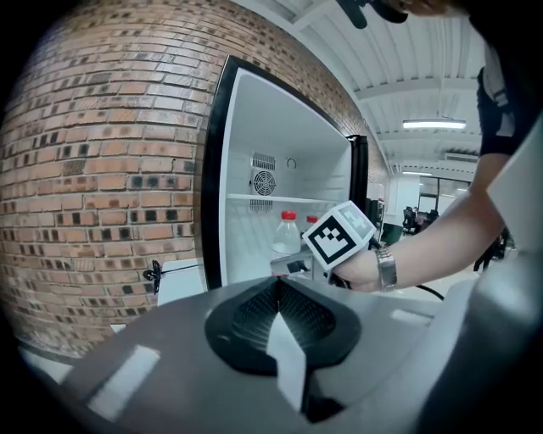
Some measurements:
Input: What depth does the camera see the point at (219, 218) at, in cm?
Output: 15.2 cm
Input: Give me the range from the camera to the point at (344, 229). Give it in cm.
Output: 15.5 cm
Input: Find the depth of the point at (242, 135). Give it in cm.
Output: 32.2 cm
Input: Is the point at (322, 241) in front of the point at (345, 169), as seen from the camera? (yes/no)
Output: Yes
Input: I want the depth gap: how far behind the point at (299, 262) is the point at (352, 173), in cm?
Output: 14.5 cm
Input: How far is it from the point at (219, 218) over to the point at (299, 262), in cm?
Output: 15.4 cm
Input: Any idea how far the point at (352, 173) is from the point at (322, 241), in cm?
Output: 31.3 cm
